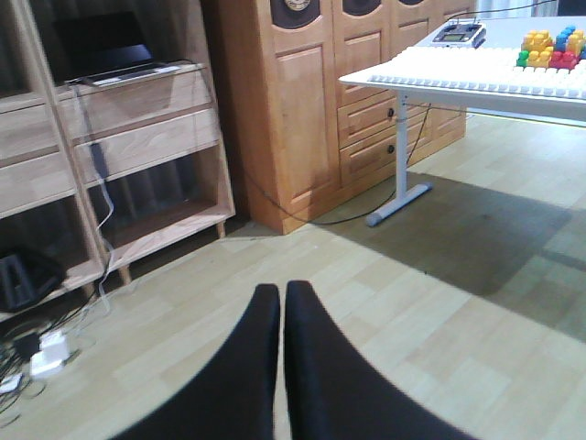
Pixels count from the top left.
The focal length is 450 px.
### Depth check: which is nearer the camera, the spot at pixel (318, 278) or the white adapter seen at (50, 352)?
The white adapter seen at (50, 352).

### Guess how far the shelf seen at (138, 137) is from the lens. Use cm. Roughly is fine. Write numbers in words.
One hundred sixty-two centimetres.

### Tell me how far into the scene the spot at pixel (61, 409) sits, measured from the camera. Use cm. Roughly is fine. Write numbers in words.
One hundred twenty-eight centimetres.

### Which of the spot at pixel (530, 179) or the spot at pixel (280, 103) is the shorter distance from the camera?
The spot at pixel (280, 103).

### please estimate depth for the orange-brown cabinet seen at (311, 110)
Use cm. Roughly is fine. Write numbers in words.
One hundred ninety-two centimetres.

### how far is the shelf seen at (138, 137) from the orange-brown cabinet seen at (311, 110) in real life
Use cm. Roughly is fine. Write numbers in words.
Seventy-two centimetres.

